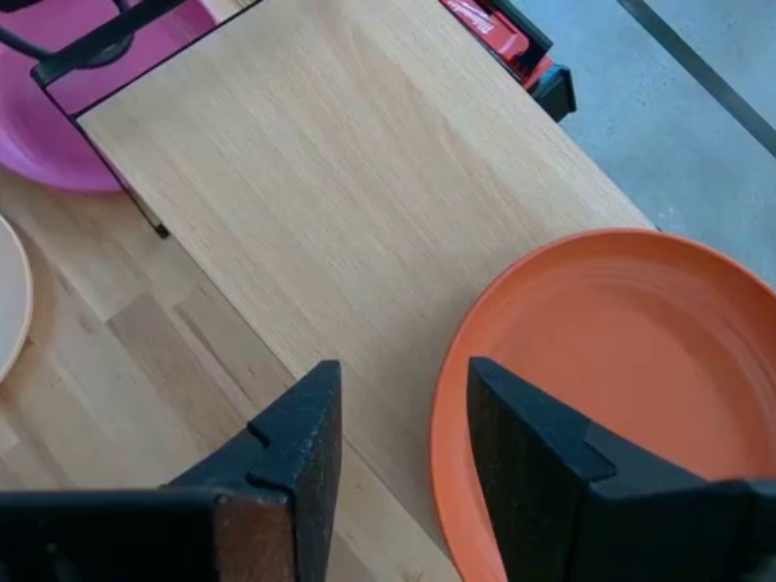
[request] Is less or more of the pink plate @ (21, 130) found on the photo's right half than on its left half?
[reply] Less.
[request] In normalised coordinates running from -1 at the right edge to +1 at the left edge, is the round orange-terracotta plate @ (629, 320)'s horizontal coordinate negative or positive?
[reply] Negative.
